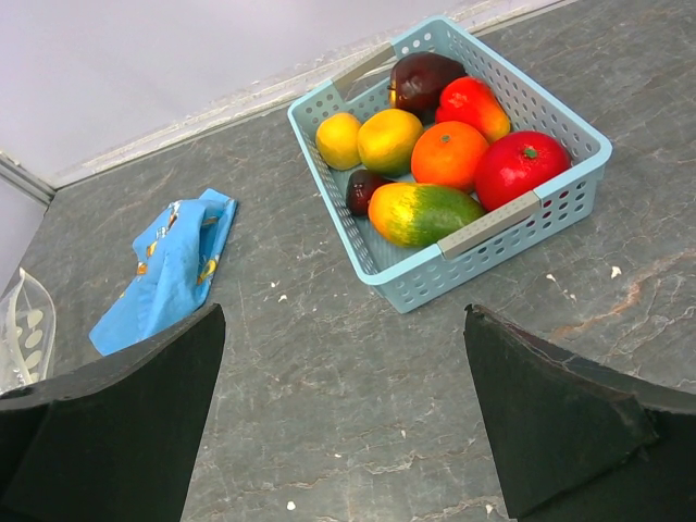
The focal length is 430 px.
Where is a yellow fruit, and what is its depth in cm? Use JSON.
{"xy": [337, 133], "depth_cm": 48.9}
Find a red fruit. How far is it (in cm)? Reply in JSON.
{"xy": [525, 158], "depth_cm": 33.8}
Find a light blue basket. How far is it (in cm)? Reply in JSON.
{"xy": [407, 276], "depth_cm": 33.3}
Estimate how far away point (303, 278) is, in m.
0.467
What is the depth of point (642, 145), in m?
0.383
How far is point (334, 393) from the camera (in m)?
0.383
